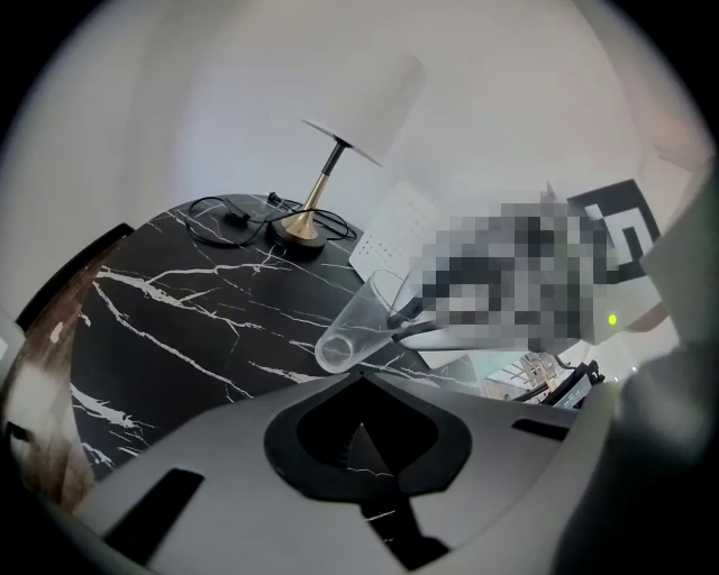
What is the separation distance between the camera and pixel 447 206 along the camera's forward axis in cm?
57.1

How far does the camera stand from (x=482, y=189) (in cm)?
51.5

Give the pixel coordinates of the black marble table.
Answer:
(179, 303)

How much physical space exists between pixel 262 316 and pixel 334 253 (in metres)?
0.246

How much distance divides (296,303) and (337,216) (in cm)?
44.5

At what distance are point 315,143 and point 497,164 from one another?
0.662 m

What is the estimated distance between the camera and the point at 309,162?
482mm

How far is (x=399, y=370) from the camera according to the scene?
26.8cm

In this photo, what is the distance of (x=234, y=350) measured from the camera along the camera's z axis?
15.1cm

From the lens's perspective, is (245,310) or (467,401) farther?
(245,310)

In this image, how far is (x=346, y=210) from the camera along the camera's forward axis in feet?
1.950

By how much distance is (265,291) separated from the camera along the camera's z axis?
0.225m

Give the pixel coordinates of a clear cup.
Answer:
(356, 327)

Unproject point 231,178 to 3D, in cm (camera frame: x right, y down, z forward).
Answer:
(-48.4, -42.0, 48.4)

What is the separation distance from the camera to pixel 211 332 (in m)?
0.147

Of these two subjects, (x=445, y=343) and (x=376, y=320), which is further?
(x=376, y=320)

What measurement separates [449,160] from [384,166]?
0.235 metres

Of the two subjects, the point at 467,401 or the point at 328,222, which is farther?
the point at 328,222

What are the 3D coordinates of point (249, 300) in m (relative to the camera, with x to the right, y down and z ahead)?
(-0.145, 0.016, 0.201)
